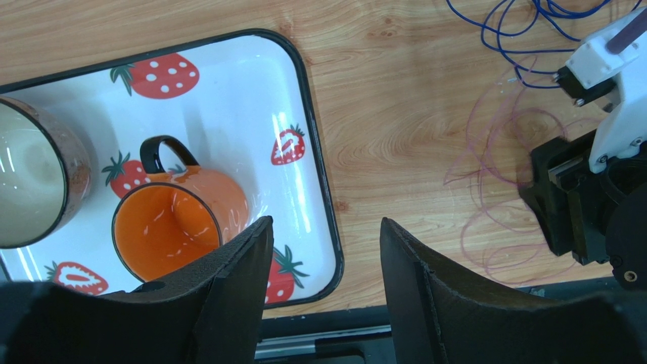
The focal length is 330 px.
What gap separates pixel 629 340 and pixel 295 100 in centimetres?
29.5

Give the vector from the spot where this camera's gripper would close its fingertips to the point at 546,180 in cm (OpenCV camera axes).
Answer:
(14.9, -2.2, 7.1)

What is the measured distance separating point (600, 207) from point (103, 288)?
1.512 feet

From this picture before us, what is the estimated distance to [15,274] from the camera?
35.2cm

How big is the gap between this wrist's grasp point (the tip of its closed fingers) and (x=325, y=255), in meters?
0.195

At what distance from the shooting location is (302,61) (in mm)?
289

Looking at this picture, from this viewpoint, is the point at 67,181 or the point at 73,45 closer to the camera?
the point at 67,181

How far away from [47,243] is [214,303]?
0.396 m

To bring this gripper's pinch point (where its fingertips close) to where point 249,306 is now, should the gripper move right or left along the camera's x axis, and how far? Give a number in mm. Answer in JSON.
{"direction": "left", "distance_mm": 24}

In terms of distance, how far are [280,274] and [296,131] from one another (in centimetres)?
15.1

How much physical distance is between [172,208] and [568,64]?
0.333 meters

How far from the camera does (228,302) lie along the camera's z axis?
0.271 feet

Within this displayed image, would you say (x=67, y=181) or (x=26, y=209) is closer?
(x=67, y=181)

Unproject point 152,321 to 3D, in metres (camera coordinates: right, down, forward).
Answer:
(-0.026, 0.020, 0.048)

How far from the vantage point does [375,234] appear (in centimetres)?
33.7

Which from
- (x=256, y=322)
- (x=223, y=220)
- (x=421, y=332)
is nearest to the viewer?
(x=421, y=332)

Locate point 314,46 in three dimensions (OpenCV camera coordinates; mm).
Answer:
(-13, -127, 300)

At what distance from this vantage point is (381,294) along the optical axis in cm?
35.1

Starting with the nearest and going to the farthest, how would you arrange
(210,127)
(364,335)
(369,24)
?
(369,24) → (210,127) → (364,335)

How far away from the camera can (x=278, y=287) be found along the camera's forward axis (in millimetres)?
346

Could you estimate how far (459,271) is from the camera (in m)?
0.087

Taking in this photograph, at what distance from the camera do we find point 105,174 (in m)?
0.333

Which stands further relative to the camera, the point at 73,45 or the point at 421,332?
the point at 73,45

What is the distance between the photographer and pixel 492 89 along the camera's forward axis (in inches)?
11.88

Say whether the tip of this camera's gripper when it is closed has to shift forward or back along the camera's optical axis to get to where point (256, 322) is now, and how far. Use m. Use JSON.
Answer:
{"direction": "back", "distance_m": 0.036}

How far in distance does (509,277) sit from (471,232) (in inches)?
2.59

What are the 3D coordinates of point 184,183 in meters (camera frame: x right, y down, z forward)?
(-0.111, -0.001, 0.253)
